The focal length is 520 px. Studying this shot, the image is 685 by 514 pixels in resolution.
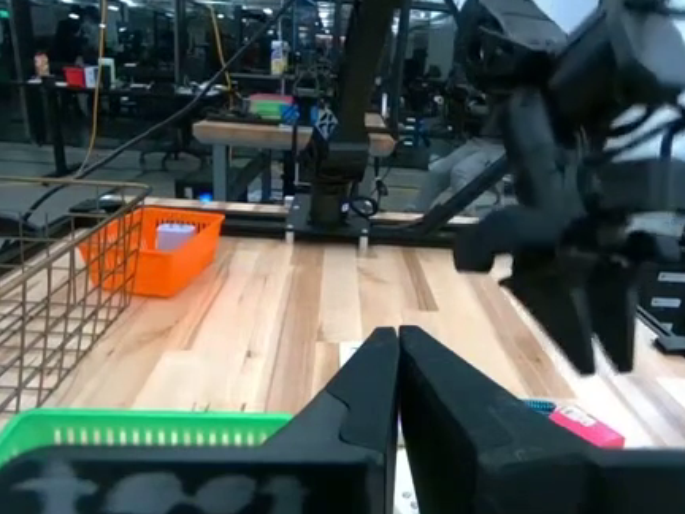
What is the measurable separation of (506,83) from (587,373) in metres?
0.22

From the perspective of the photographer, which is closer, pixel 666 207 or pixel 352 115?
pixel 666 207

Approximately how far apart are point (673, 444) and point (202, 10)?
4.05 metres

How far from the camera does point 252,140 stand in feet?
6.85

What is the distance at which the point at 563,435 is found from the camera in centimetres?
6.1

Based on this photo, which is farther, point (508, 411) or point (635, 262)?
point (635, 262)

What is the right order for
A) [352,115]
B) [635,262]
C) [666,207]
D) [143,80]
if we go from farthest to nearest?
[143,80], [352,115], [635,262], [666,207]

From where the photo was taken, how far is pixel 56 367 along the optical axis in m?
0.42

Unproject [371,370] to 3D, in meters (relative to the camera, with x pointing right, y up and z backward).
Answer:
(0.005, -0.018, -0.082)

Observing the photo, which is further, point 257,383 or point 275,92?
point 275,92

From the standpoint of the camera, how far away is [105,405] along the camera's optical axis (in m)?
0.38

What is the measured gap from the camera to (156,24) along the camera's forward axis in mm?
3850

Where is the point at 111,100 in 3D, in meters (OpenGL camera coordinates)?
(-1.741, 1.178, -3.912)

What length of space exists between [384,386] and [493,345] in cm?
45.4

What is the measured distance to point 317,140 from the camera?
28.85 inches

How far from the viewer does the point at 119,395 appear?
393 millimetres

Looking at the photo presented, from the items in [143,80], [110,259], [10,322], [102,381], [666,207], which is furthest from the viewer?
[143,80]

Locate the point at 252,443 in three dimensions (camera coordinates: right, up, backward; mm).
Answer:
(-51, -106, -291)

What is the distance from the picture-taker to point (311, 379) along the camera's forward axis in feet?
1.40

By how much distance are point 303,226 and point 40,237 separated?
34.2 centimetres

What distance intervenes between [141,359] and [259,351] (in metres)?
0.10

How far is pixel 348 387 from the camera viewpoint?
76mm

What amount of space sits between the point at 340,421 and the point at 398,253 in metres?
0.69
